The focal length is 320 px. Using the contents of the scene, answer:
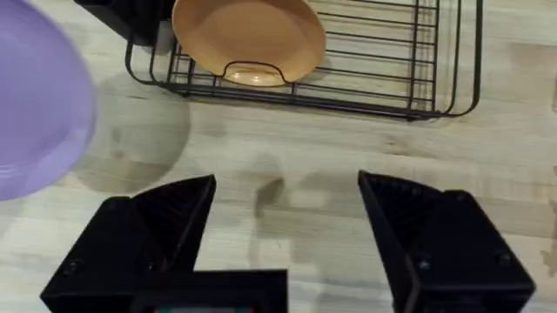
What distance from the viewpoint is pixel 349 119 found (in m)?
0.45

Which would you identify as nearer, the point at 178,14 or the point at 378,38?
the point at 178,14

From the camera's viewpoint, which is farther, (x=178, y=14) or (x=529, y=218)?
(x=529, y=218)

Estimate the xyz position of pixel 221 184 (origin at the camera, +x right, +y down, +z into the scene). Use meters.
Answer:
(-0.084, 0.046, 0.442)

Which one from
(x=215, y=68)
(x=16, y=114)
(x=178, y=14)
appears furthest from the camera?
(x=215, y=68)

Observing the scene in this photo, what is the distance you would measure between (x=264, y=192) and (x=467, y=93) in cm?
32.4

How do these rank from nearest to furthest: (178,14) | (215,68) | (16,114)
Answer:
(16,114)
(178,14)
(215,68)

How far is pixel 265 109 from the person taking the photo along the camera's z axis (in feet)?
1.50

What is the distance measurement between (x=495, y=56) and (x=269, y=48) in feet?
1.09

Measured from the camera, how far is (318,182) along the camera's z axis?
0.44 m

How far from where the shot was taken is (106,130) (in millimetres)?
455

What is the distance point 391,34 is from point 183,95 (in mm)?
317

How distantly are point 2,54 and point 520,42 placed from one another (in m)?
0.62

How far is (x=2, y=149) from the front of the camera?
0.28m

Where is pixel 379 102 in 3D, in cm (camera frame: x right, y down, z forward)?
(13.8, -7.2, 45.5)

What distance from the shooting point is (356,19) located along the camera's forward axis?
0.47m

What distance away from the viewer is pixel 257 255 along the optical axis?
16.89 inches

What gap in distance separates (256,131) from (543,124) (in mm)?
407

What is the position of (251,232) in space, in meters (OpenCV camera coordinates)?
(-0.042, 0.110, 0.433)

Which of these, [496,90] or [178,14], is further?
[496,90]

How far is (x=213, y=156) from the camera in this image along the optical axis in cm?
44.8

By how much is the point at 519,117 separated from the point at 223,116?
0.42 meters

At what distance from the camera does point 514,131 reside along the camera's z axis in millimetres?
450
